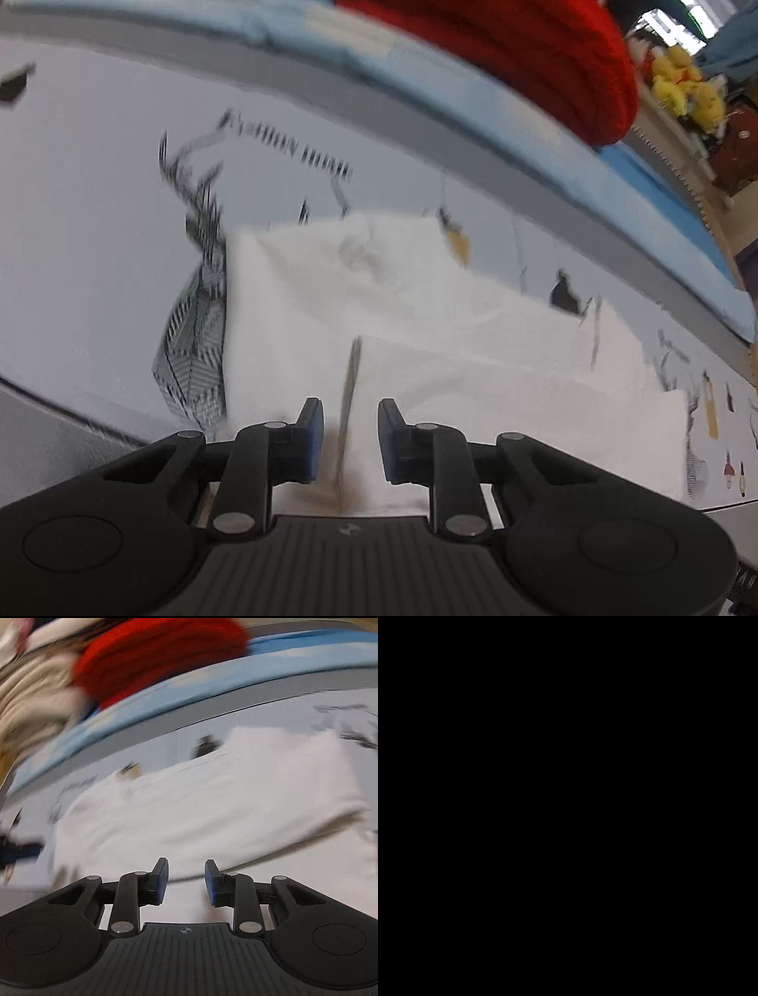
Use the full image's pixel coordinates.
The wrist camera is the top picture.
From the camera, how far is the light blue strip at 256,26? 346 millimetres
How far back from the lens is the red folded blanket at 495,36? 481 millimetres
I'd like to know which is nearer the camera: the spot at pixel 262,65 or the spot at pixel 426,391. the spot at pixel 426,391
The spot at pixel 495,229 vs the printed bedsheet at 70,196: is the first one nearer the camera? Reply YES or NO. NO
